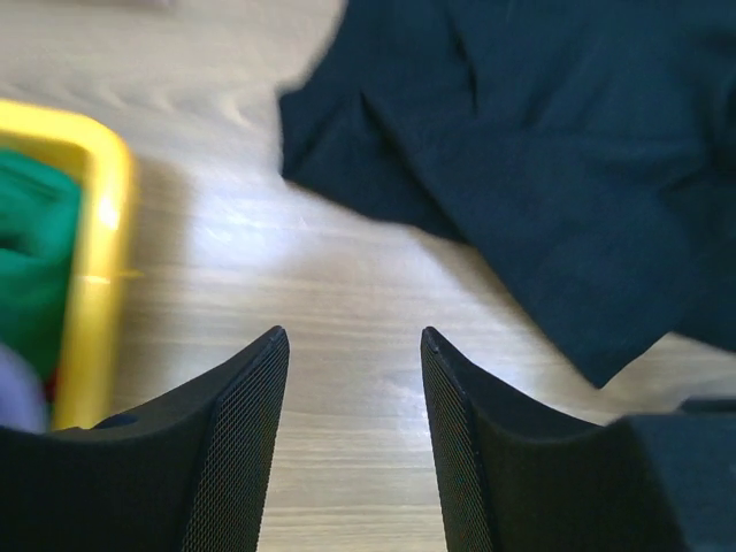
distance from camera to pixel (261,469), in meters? 0.112 m
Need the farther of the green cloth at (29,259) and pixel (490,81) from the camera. pixel (490,81)
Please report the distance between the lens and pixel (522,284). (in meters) 0.259 m
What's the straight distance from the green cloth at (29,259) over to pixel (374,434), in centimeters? 19.2 cm
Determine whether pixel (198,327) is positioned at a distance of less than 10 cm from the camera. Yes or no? no
